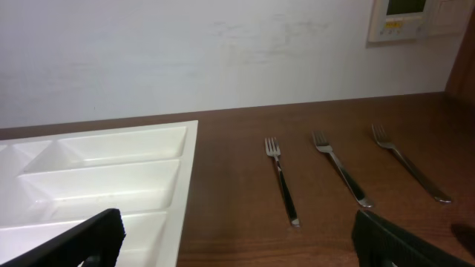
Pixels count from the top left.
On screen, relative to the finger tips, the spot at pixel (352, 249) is lower.
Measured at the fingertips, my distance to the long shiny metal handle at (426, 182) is 37.3 cm.
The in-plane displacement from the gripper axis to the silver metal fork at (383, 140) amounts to 27.2 cm right and 12.6 cm down.
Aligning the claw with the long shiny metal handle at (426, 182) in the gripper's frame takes 27.4 cm right and 13.7 cm down.
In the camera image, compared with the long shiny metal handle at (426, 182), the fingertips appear lower.
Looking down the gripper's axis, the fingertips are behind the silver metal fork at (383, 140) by 32.7 cm.
